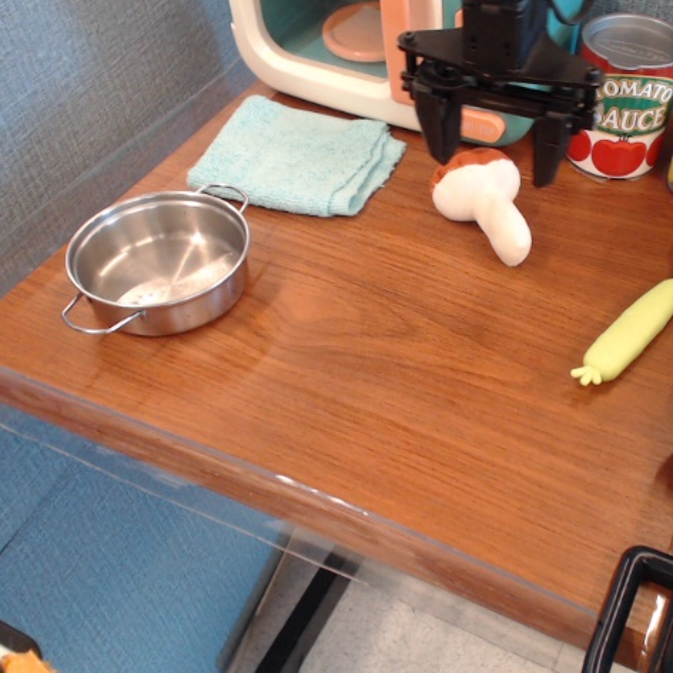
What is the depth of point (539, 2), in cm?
39.9
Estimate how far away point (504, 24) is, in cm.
38.0
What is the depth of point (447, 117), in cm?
44.5
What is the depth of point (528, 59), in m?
0.41
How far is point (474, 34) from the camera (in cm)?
39.0
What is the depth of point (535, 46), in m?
0.41
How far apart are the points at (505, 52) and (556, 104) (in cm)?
3.6
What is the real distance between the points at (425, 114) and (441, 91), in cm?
1.5
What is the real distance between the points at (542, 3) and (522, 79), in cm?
3.8
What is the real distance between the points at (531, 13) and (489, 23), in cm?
2.1
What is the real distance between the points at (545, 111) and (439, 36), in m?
0.06
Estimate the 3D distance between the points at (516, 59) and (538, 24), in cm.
2.8
